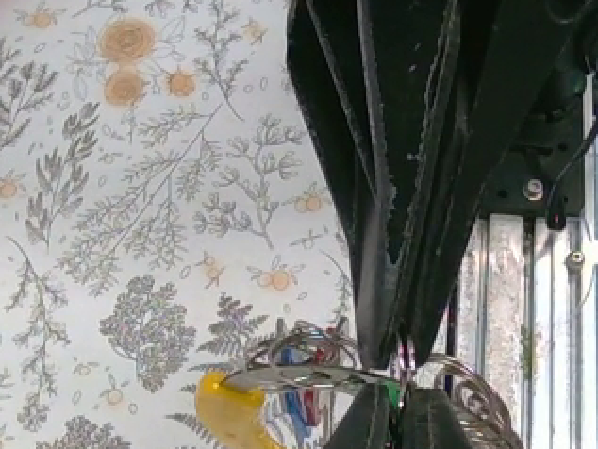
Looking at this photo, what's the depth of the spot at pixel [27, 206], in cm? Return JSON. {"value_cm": 51.5}
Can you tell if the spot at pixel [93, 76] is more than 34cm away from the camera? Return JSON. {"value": true}
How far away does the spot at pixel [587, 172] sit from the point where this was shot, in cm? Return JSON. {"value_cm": 48.7}
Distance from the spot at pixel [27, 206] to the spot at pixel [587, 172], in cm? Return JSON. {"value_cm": 37.5}
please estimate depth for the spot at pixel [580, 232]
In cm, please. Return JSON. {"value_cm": 46.8}
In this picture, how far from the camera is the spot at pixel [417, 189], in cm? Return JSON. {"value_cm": 13.2}
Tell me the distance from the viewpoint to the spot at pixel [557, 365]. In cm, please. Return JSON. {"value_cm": 43.0}
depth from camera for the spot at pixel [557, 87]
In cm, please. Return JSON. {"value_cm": 47.0}
